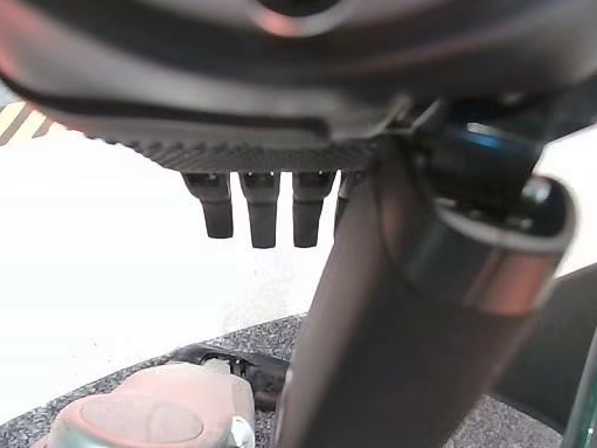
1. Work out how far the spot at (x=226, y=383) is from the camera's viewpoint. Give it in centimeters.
26.7 centimeters
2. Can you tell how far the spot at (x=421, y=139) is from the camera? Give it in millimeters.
55 millimeters
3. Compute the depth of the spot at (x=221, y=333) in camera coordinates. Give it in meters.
0.503 meters
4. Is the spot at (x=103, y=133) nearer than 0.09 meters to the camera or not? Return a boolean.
true
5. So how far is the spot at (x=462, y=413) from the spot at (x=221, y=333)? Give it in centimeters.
48.3 centimeters
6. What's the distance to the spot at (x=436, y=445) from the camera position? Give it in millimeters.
64 millimeters
